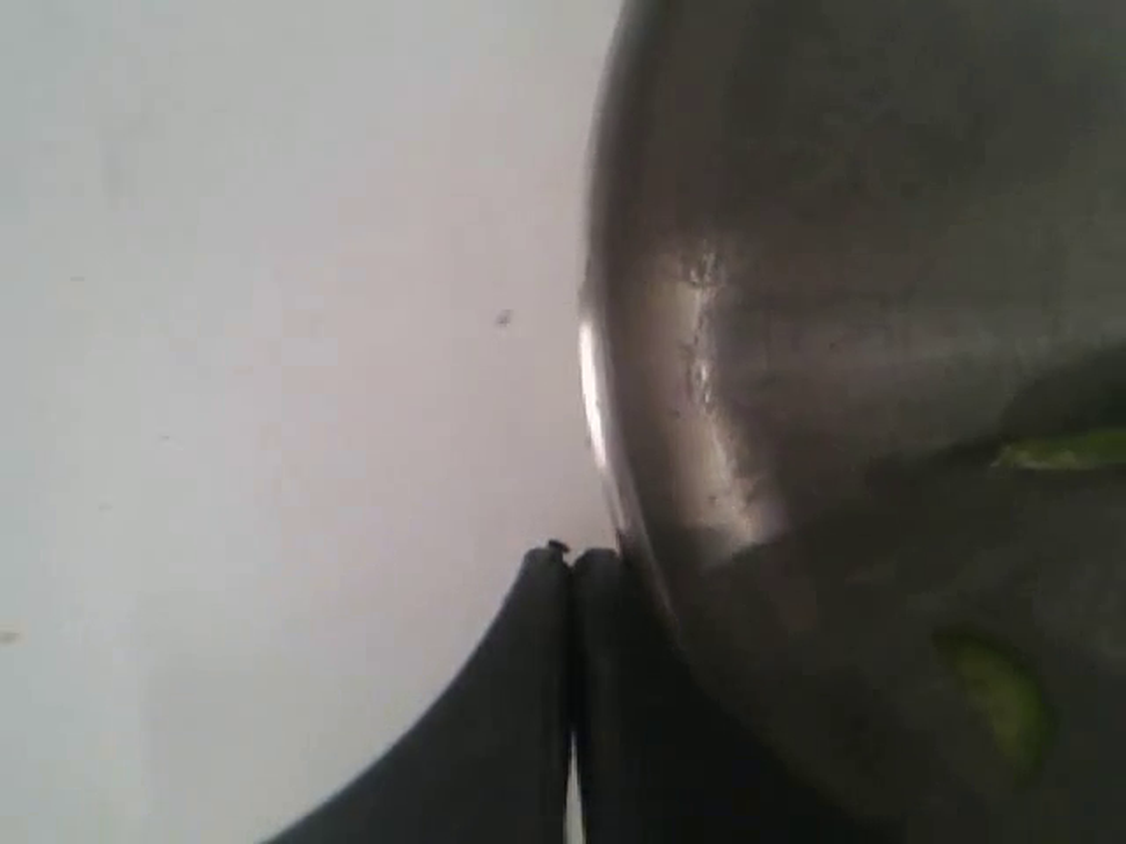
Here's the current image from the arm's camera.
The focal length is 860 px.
**what depth is the green vegetable seen at <1003, 690> at**
~13.0 centimeters

**How long is the green vegetable seen at <1003, 690>?**
~2.1 centimeters

